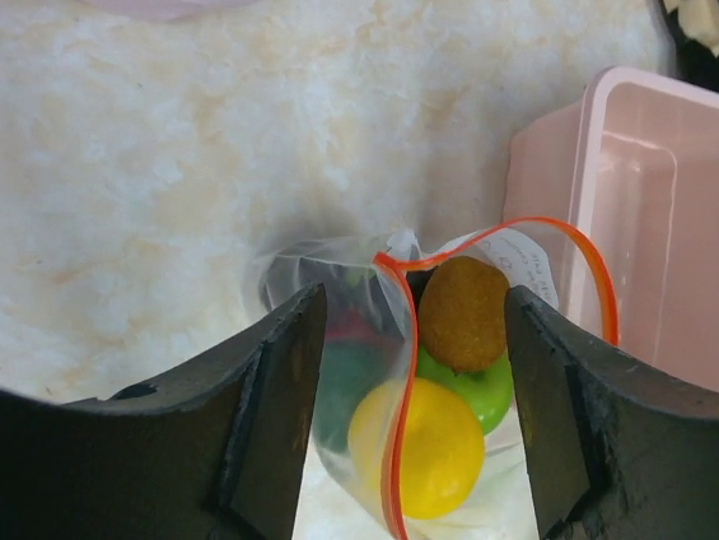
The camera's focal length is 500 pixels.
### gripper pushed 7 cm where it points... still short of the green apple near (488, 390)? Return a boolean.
False

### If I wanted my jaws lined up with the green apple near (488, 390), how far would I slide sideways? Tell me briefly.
Measured left/right from the fingertips, the green apple near (488, 390) sits 4.4 cm right.

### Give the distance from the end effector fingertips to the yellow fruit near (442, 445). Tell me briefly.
The distance from the fingertips to the yellow fruit near (442, 445) is 14.2 cm.

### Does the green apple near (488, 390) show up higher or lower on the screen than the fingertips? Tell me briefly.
The green apple near (488, 390) is lower in the camera image.

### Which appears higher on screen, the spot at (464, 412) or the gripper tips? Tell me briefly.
The gripper tips are higher in the image.

